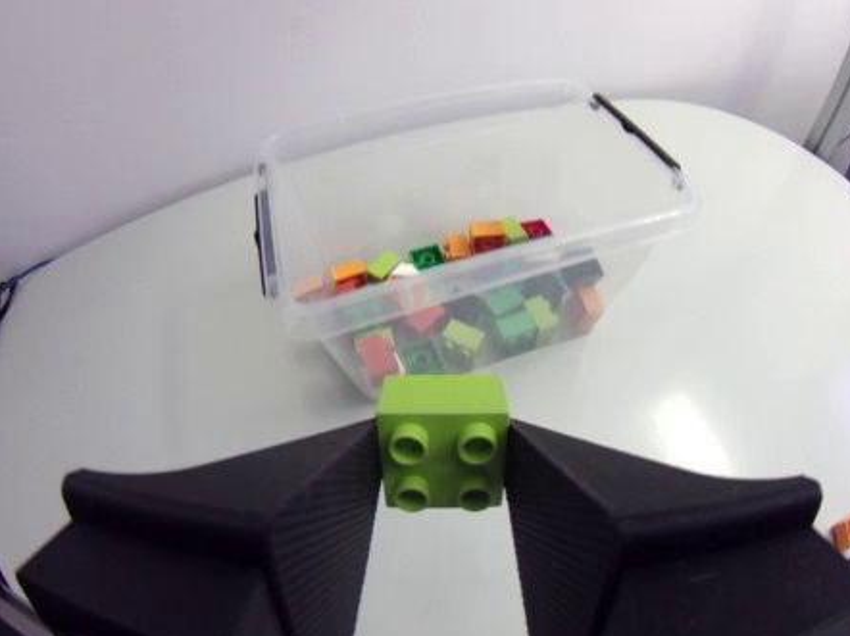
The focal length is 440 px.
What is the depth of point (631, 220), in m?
0.236
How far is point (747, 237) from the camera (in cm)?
47.4
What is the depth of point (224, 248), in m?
0.473
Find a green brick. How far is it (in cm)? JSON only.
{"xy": [443, 444], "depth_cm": 9.9}
